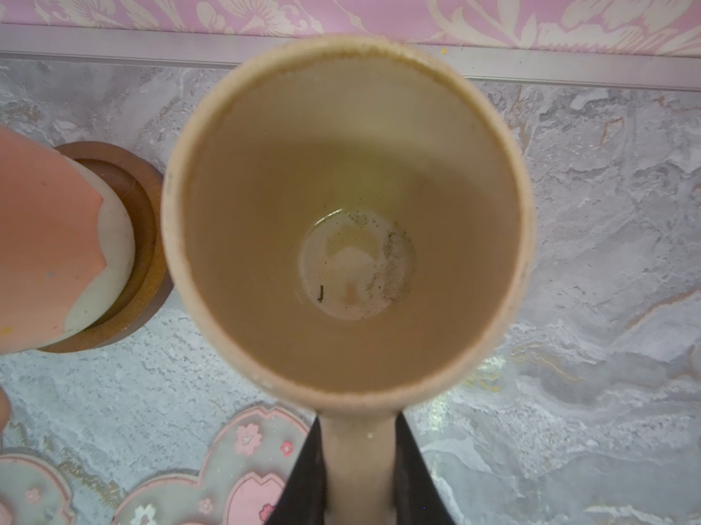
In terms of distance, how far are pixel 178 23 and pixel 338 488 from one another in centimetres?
26.7

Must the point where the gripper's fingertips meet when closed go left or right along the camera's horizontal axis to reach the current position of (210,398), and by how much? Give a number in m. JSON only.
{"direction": "left", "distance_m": 0.078}

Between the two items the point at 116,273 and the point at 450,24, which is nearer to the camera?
the point at 116,273

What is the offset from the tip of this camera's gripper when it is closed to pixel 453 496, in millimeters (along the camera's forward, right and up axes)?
(56, 51, -63)

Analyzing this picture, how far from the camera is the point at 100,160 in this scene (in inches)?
6.72

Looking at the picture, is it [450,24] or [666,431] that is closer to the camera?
[666,431]

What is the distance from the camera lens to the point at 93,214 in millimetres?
131

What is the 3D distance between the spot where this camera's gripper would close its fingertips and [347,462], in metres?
0.025

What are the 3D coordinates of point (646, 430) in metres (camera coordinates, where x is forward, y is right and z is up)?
(0.149, 0.153, -0.081)

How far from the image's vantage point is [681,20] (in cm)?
16.3

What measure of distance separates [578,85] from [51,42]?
352 millimetres

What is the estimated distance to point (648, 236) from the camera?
159mm

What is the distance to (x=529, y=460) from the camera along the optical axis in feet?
0.496

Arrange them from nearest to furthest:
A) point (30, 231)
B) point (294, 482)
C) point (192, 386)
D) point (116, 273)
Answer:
point (294, 482), point (30, 231), point (116, 273), point (192, 386)

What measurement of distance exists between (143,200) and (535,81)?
0.790ft

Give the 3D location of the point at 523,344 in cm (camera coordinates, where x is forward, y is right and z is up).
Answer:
(15.7, 9.3, -4.1)

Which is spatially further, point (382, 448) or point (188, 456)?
point (188, 456)

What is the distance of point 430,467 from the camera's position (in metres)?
0.154

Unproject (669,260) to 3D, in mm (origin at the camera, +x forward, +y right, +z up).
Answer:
(157, 176, 1)

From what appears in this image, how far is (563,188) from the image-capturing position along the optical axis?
0.540ft

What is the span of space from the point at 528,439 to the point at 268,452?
0.135 m

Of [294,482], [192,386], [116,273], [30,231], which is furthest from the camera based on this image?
[192,386]

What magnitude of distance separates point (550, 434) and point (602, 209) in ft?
0.389

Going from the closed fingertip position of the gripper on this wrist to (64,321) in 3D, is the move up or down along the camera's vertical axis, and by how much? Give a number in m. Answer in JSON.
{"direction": "up", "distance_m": 0.025}

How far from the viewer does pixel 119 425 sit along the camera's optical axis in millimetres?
166

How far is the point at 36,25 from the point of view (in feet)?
0.701

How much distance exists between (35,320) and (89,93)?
146 mm
